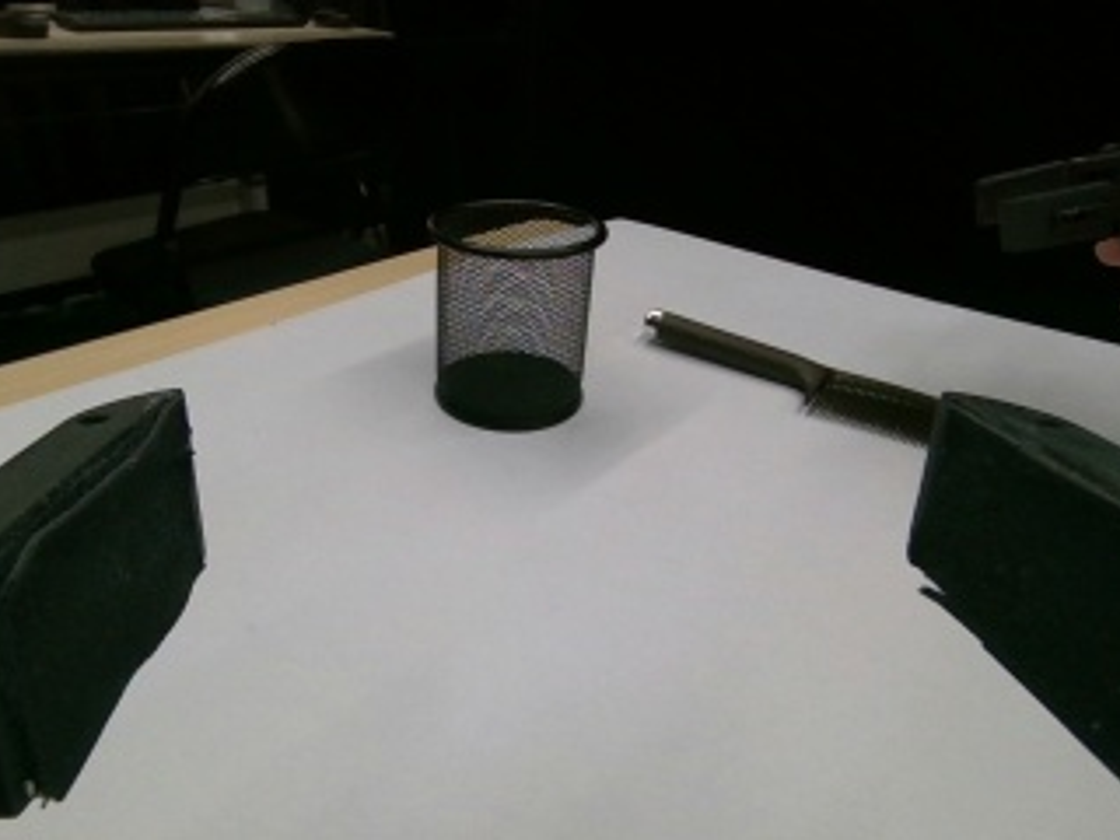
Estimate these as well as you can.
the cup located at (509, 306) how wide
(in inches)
2.9 in
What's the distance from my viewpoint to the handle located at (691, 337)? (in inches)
18.8 in
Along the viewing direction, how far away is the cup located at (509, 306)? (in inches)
14.3 in
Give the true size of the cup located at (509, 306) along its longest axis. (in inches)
4.9 in
